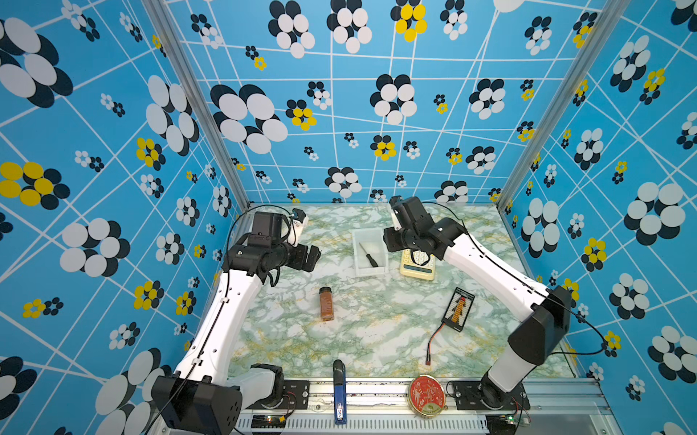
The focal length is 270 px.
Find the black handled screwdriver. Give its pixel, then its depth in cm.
(373, 262), 101.8 cm
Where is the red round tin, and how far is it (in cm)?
(427, 394), 71.8 cm
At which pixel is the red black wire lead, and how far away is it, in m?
(428, 360), 0.809 m
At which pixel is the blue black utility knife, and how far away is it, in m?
(339, 368), 0.759 m
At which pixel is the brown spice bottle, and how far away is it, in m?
(326, 296), 0.910 m
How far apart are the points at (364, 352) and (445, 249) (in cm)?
47.2
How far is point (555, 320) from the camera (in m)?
0.483
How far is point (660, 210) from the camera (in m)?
0.605
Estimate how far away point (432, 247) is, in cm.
55.1
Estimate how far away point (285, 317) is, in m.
0.906
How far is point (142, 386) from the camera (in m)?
0.690
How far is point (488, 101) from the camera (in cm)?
90.5
